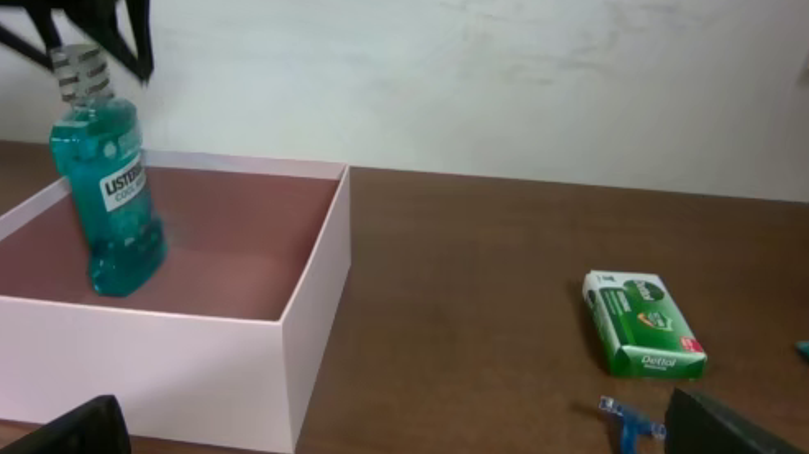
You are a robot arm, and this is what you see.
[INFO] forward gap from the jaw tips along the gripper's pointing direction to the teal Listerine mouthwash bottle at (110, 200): 26.1 centimetres
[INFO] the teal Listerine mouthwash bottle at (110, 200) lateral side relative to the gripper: left
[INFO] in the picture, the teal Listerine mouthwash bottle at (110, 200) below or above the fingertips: above
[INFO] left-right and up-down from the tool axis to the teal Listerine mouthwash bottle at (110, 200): 18.6 centimetres left / 6.0 centimetres down
